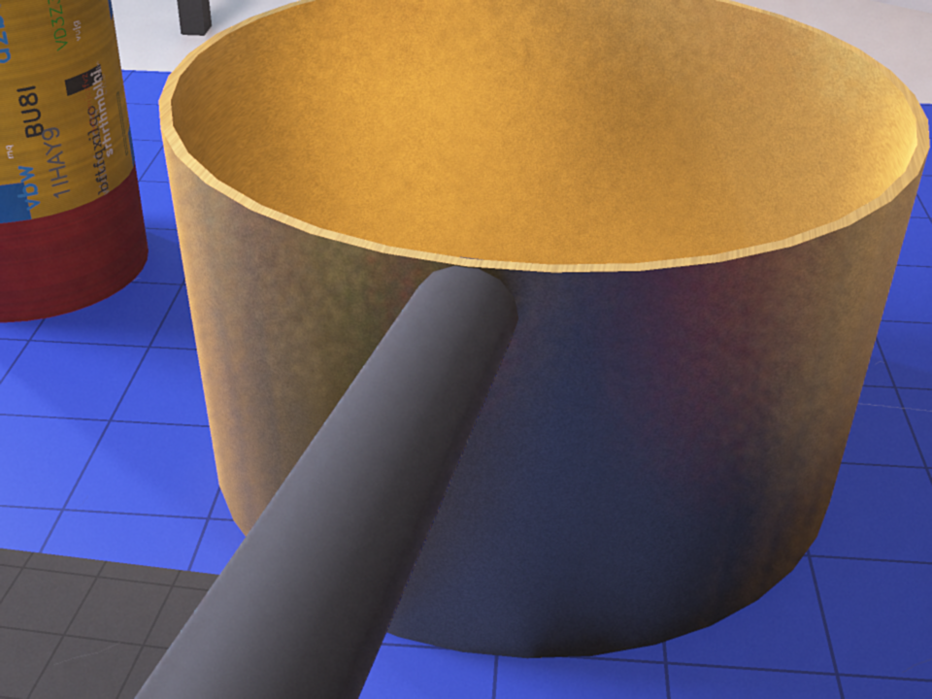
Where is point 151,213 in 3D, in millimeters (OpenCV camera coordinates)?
(-132, -58, 504)

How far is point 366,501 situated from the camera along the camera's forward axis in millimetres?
156

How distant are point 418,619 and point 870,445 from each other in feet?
0.540

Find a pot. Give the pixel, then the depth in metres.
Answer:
(609, 377), 0.254 metres

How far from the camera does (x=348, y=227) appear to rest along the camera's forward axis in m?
0.426

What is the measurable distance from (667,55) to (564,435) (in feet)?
0.619

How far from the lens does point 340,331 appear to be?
0.260m

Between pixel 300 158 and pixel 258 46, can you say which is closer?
pixel 258 46

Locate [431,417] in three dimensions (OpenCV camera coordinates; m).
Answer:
(-0.005, 0.010, 0.182)

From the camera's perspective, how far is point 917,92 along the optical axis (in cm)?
288.6

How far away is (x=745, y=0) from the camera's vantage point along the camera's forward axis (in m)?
3.463

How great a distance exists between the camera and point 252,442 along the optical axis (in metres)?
0.306

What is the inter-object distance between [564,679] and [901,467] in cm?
13.9

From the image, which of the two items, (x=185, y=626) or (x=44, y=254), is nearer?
(x=185, y=626)

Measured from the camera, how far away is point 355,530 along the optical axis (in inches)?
5.90

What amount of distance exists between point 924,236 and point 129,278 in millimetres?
322

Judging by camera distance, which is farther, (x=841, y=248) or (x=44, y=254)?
(x=44, y=254)

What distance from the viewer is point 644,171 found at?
0.426 metres
